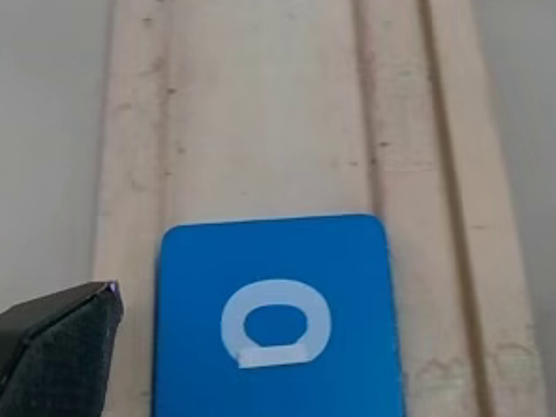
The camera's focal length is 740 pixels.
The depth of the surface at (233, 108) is 4.9 in.
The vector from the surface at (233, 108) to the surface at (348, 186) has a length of 1.0 in.
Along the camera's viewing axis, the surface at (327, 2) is 5.2 in out.
